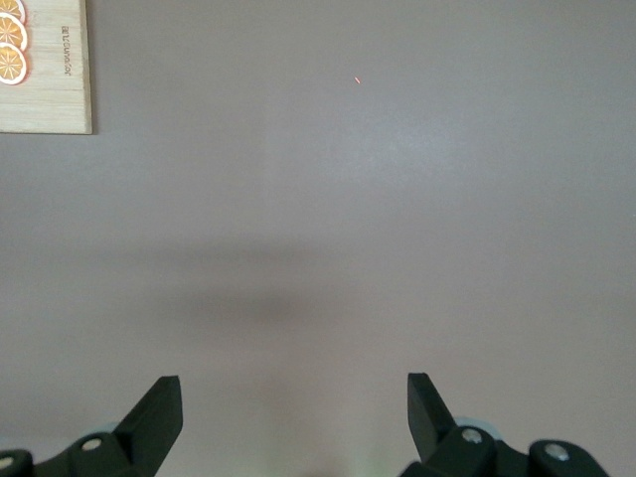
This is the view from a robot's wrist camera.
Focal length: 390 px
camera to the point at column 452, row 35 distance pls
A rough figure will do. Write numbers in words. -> fifty-seven centimetres
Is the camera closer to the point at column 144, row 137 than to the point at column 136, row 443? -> no
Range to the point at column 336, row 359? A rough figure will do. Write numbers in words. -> sixty-four centimetres
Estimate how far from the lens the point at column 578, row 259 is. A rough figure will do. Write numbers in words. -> sixty-one centimetres
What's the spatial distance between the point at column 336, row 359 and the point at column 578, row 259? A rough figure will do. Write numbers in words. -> forty-two centimetres
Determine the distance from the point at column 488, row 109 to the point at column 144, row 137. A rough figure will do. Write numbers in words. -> fifty-three centimetres
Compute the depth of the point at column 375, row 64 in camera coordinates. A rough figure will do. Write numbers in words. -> fifty-eight centimetres
